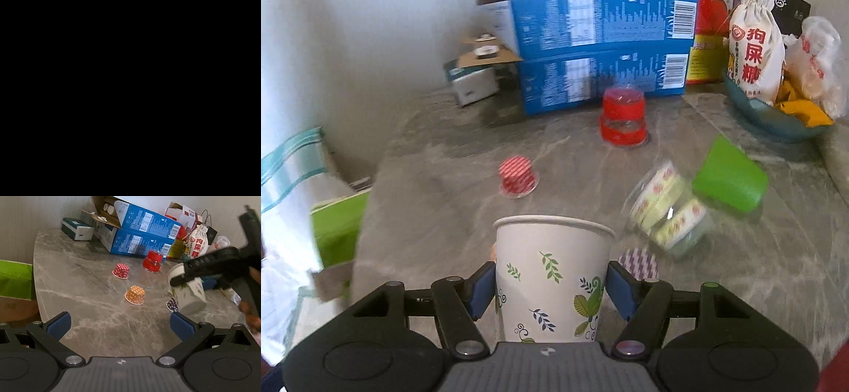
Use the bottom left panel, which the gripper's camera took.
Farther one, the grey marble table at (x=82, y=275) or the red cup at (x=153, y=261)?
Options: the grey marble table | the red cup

the red cup

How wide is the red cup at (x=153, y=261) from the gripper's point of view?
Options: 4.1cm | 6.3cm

6.3cm

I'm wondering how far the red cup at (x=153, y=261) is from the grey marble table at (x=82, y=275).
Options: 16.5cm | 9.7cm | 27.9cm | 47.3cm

27.9cm

